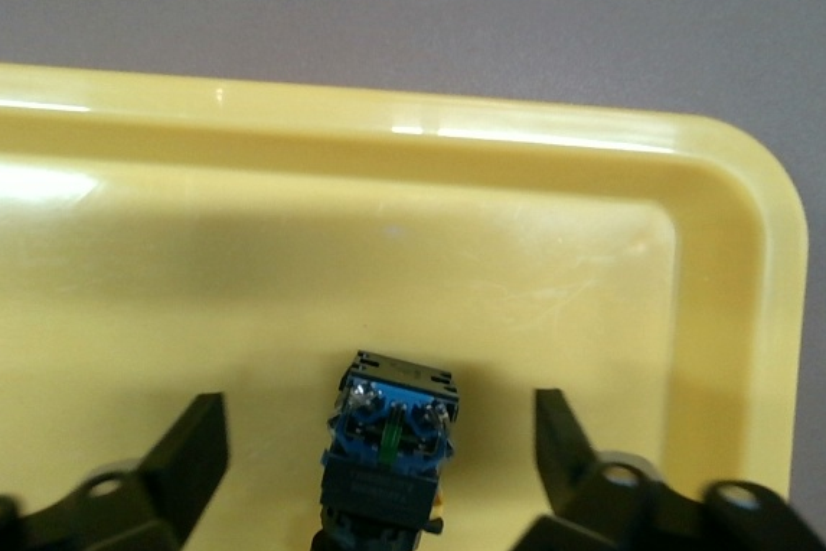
How much should the claw move across and up or down to aim at the yellow tray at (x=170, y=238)? Left by 2.8 inches / up by 1.9 inches
